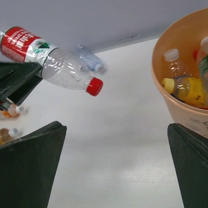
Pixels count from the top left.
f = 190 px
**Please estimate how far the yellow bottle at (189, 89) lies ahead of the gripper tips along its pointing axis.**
0.170 meters

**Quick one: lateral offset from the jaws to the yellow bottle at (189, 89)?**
0.139 meters to the right

